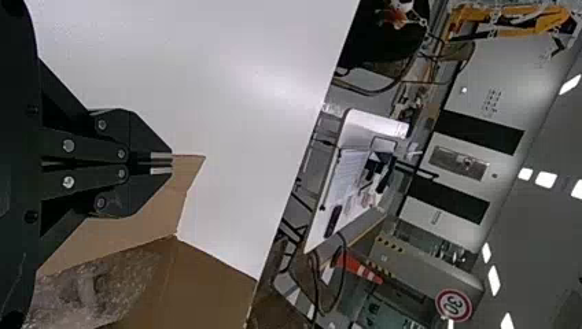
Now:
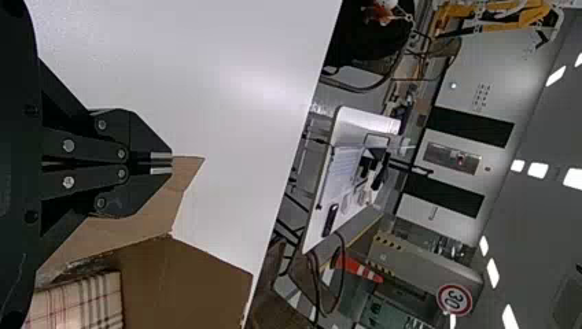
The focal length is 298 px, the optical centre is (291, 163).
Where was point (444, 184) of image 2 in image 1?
[449, 188]
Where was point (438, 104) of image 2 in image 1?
[447, 108]
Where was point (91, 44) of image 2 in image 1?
[112, 49]
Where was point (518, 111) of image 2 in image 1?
[529, 119]
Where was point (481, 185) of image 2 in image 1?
[487, 192]
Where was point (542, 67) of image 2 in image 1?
[557, 75]
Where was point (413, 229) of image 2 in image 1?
[416, 232]
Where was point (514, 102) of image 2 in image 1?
[525, 109]
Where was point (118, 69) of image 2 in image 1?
[136, 73]
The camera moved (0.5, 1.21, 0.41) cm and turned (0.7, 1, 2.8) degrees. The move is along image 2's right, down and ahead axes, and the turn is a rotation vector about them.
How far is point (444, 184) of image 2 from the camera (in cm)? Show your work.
In image 1: (449, 188)
Lens distortion: small
With the camera's turn undone = (449, 188) rotated by (-0.7, -1, -2.8) degrees = (444, 184)
Parallax in x = 444 - 444 = 0 px, too small to triangulate
Estimated depth ≈ 780.4 cm
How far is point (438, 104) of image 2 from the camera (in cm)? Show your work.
In image 1: (447, 108)
Lens distortion: small
With the camera's turn undone = (447, 108) rotated by (-0.7, -1, -2.8) degrees = (437, 105)
Parallax in x = 437 - 438 = -1 px, too small to triangulate
Estimated depth ≈ 757.6 cm
